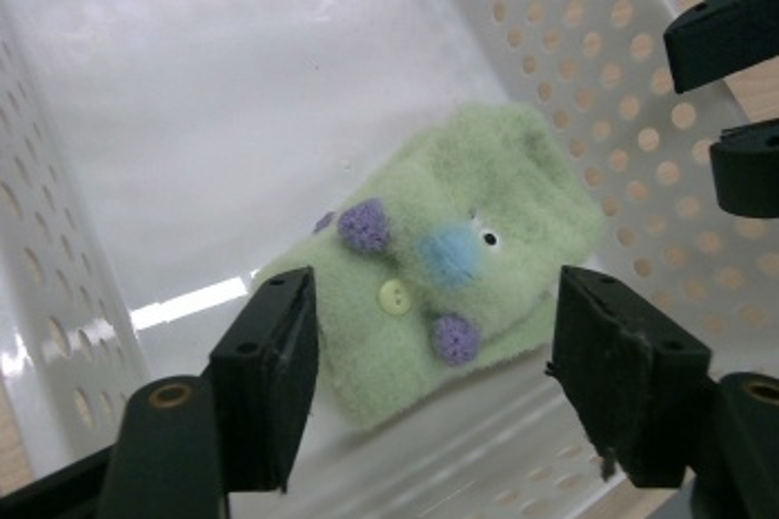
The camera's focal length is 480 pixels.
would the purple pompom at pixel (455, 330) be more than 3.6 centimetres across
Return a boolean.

false

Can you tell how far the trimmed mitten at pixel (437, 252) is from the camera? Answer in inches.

It's 5.7 inches away.

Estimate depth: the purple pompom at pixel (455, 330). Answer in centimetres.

Somewhere near 14.5 centimetres.

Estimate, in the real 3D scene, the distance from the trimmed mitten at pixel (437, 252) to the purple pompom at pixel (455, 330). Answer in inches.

That's roughly 0.9 inches.

